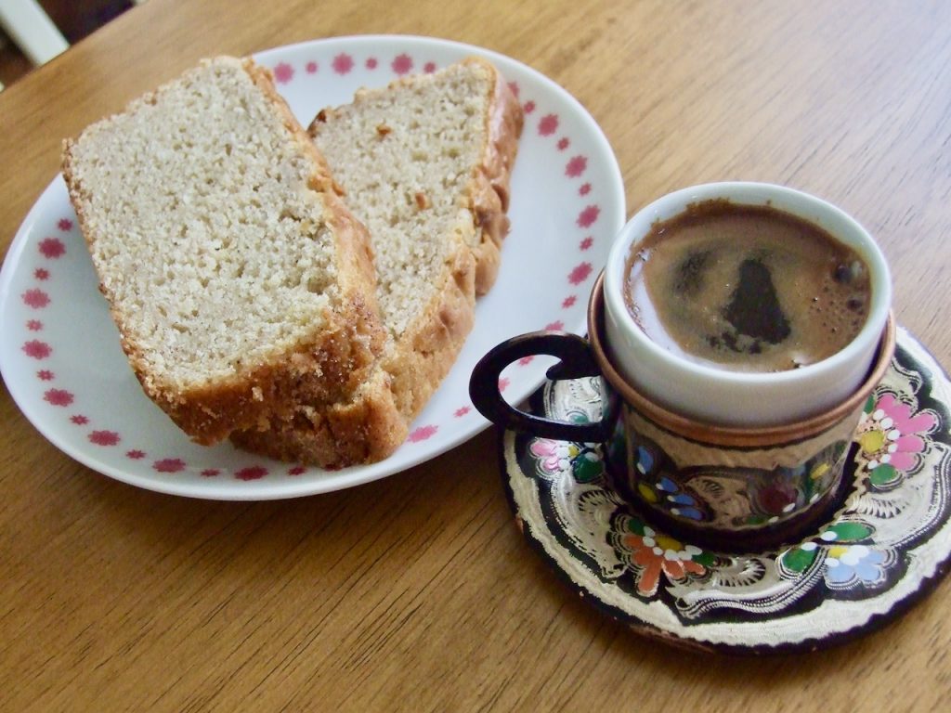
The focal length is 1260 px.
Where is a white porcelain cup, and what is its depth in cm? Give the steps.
Location: (736, 385)
Opposite edges: (606, 337), (889, 308)
Size in the image = sqrt((889 - 606)^2 + (337 - 308)^2) = 284 px
Real size: about 5.5 cm
Depth = focal length * real size / size in the image = 1260 * 5.5 / 284 = 24.4 cm
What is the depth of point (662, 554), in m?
0.265
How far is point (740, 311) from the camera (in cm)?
25.6
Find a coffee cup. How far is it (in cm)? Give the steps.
Location: (707, 405)
Opposite edges: (507, 428), (889, 282)
Size in the image = sqrt((889 - 507)^2 + (428 - 282)^2) = 409 px
Real size: about 8.2 cm
Depth = focal length * real size / size in the image = 1260 * 8.2 / 409 = 25.3 cm
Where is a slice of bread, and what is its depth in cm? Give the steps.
Location: (416, 243)
Opposite edges: (350, 463), (464, 61)
Size in the image = sqrt((464 - 350)^2 + (463 - 61)^2) = 418 px
Real size: about 11.5 cm
Depth = focal length * real size / size in the image = 1260 * 11.5 / 418 = 34.7 cm
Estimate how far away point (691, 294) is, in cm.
26.0
